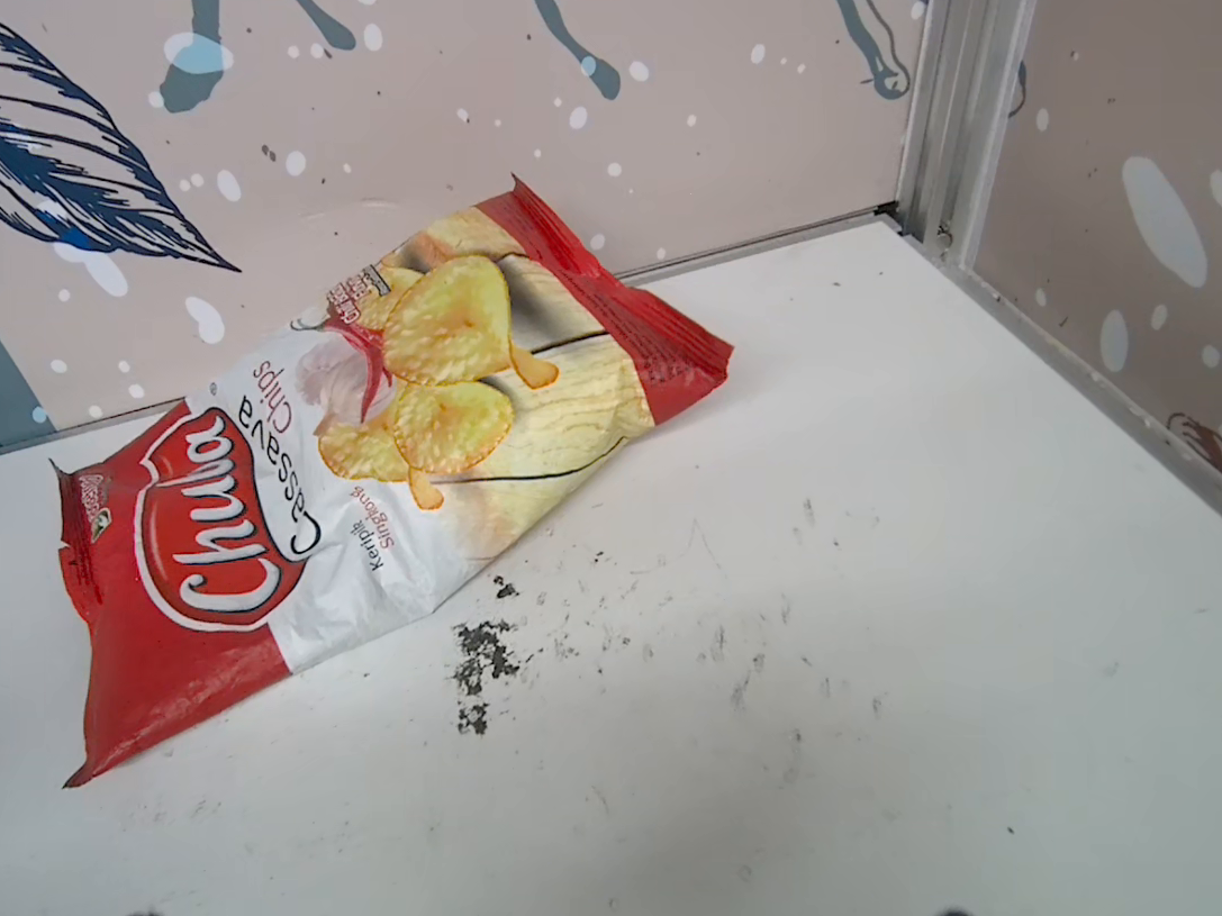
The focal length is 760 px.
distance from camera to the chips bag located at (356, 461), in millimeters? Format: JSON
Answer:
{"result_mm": 299}
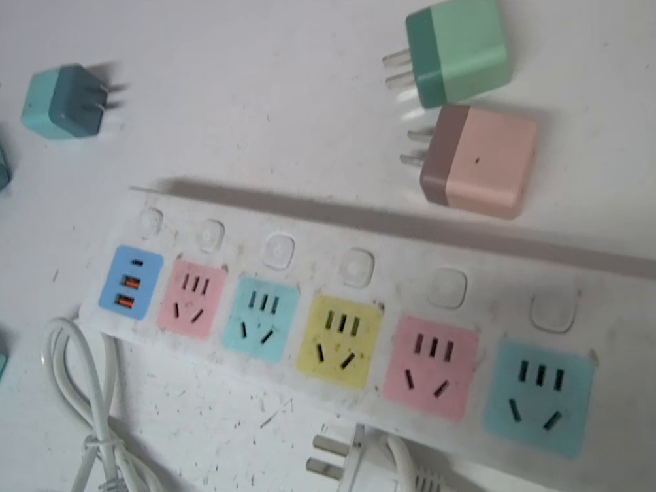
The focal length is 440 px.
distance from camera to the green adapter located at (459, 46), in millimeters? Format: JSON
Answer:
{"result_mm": 207}
